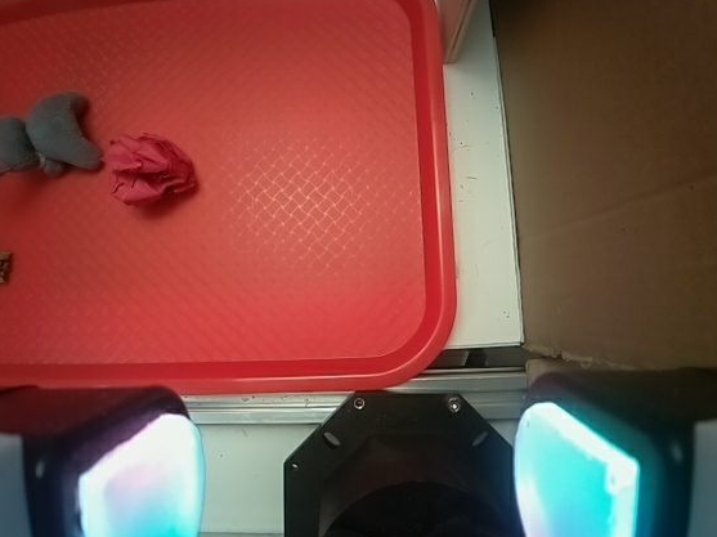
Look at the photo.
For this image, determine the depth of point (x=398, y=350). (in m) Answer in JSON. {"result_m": 0.292}
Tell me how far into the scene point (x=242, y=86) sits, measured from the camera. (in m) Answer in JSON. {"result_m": 0.300}
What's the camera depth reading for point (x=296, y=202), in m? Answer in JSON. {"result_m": 0.297}
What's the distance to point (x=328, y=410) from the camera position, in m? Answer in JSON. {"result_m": 0.293}
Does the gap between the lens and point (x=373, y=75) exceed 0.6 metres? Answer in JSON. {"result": false}
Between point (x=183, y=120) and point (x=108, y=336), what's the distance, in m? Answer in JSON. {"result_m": 0.164}
